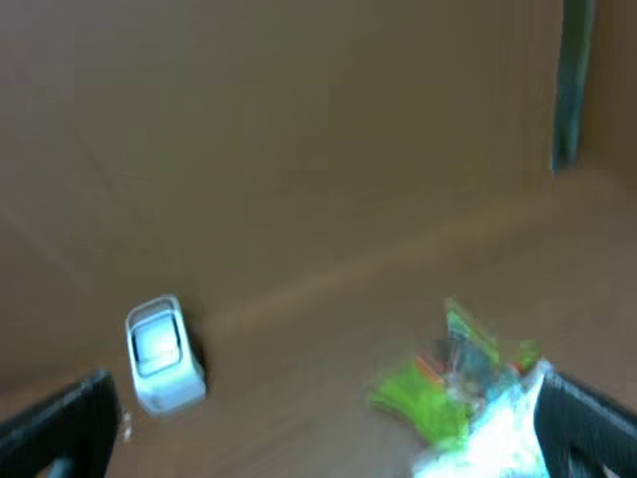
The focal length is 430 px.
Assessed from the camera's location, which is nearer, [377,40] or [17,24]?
[17,24]

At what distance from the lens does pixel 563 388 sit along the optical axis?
0.275 ft

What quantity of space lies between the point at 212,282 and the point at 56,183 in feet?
0.902

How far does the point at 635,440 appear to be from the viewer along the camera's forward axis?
2.53 inches

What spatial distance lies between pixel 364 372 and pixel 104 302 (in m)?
0.433

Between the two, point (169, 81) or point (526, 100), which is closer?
point (169, 81)

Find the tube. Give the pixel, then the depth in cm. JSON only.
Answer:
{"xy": [489, 432], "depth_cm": 44.6}

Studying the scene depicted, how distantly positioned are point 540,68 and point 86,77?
61.9 cm

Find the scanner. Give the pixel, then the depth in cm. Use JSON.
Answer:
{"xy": [163, 355], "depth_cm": 63.0}

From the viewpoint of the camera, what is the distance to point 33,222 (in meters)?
0.592

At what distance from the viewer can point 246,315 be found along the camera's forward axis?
29.29 inches

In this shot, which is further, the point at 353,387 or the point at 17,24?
the point at 353,387

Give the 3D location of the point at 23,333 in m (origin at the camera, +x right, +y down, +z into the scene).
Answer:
(-0.482, 0.155, 0.706)

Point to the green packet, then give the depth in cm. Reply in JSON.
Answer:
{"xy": [435, 391], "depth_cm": 50.3}

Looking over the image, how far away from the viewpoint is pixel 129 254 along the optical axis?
2.159 ft

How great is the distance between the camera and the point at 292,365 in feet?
2.100

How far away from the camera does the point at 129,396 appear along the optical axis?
69.3 cm

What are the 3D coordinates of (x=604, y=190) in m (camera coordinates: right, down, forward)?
(0.474, -0.080, 0.700)

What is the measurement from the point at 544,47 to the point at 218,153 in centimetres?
49.3

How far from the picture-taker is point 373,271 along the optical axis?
2.383 feet
